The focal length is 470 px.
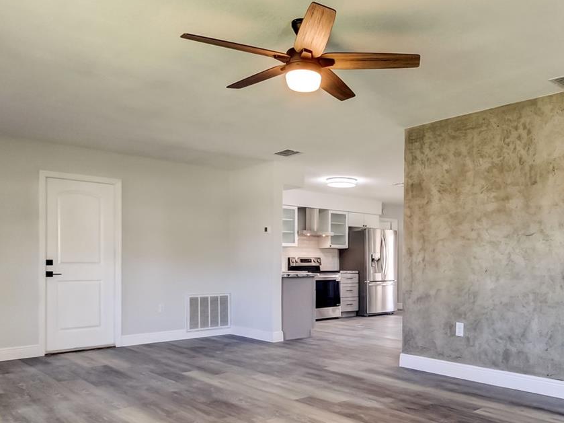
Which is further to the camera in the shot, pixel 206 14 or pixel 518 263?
pixel 518 263

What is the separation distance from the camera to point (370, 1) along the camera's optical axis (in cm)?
255

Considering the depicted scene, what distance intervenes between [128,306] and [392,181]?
4.53m

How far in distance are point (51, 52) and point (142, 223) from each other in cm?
352

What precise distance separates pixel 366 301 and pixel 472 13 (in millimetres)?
7442

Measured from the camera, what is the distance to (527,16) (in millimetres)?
2563

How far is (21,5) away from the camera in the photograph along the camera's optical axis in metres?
2.97

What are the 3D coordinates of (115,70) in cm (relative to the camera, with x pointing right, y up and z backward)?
(-116, 100, -382)

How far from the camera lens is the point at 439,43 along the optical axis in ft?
9.72

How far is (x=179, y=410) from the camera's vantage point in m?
3.59

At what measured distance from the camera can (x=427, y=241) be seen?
15.2 feet

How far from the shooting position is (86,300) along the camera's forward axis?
631cm

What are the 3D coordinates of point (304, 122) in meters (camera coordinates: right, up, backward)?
(0.27, 0.87, -4.85)

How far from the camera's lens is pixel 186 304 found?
7.07m

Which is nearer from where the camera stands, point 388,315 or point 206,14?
point 206,14

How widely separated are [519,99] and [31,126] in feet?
15.9

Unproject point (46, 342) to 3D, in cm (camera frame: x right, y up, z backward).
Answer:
(-271, -158, -602)

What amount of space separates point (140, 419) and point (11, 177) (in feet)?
12.3

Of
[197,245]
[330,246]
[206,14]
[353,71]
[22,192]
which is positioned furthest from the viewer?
[330,246]

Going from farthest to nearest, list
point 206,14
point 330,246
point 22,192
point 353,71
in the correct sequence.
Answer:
1. point 330,246
2. point 22,192
3. point 353,71
4. point 206,14

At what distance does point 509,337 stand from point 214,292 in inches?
183

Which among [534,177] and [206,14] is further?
[534,177]

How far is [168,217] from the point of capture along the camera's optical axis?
7050mm
